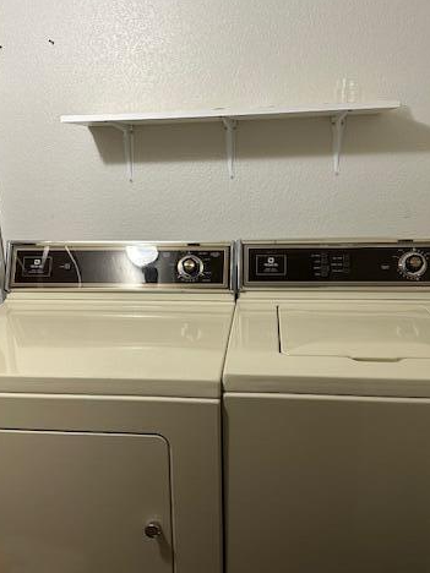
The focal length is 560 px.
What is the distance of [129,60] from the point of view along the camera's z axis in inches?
70.5

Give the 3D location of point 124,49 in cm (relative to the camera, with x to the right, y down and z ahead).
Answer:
(-29, -76, 179)

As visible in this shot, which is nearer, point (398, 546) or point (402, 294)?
point (398, 546)

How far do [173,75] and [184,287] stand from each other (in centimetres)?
68

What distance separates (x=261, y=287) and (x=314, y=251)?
0.63 ft

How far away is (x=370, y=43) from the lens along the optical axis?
1.70 metres

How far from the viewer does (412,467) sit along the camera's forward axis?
1.16m

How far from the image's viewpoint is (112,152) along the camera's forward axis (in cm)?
187

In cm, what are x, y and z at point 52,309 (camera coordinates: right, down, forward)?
(-49, 7, 168)

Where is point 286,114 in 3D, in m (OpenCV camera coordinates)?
(0.21, -0.51, 1.65)

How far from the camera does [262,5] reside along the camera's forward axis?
1716 millimetres

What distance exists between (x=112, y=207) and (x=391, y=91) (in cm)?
97

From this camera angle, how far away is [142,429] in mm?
1187

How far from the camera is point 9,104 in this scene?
6.12 ft

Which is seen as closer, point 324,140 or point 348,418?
point 348,418

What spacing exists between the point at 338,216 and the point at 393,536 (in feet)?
3.22

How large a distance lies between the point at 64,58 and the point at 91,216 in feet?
1.70

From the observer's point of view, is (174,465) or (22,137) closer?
(174,465)

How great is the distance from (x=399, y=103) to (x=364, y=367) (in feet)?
2.96

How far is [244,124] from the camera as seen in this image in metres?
1.81

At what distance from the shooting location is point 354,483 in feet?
3.87
